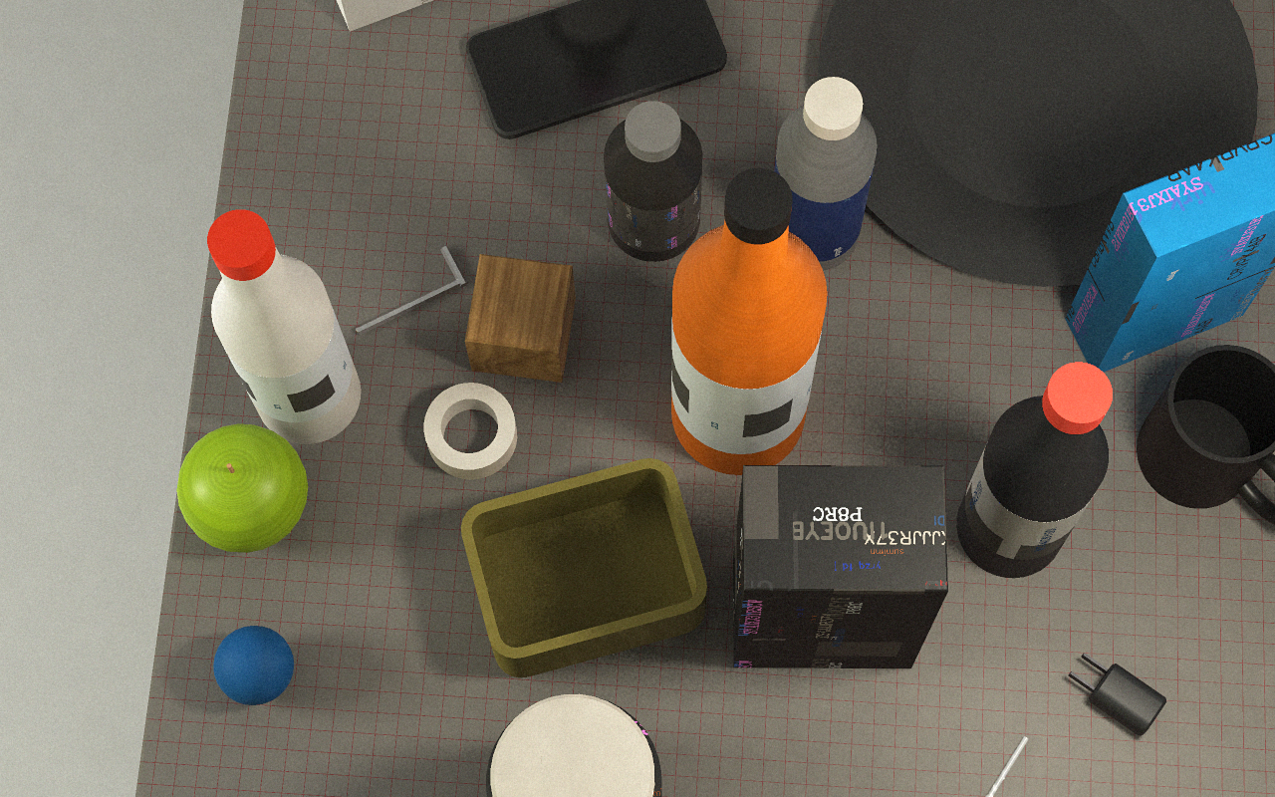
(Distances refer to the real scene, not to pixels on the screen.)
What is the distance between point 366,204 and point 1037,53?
1.337 feet

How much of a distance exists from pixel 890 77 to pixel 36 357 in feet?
3.52

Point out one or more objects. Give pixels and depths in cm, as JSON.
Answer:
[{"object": "plate", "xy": [1035, 117], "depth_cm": 138.0}, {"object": "ball", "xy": [253, 664], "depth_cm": 124.2}]

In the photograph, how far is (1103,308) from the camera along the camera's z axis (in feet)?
4.17

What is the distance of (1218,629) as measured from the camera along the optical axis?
4.218ft

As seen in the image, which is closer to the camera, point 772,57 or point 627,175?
point 627,175

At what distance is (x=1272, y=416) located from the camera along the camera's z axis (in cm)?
126.6

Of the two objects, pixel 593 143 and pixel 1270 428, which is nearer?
pixel 1270 428

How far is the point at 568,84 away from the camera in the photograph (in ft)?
4.55

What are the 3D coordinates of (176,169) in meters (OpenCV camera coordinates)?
(-0.440, -0.218, 2.238)

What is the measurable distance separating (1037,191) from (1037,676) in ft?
0.94

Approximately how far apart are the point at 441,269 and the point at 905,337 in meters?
0.27

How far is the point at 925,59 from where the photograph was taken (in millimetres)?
1393

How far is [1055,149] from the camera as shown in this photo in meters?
1.37

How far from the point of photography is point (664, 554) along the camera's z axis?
1299 mm

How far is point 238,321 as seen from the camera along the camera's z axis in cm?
117.3

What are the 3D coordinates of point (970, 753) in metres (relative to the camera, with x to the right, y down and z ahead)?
(0.180, 0.192, 1.265)

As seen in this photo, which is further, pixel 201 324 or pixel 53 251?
pixel 53 251
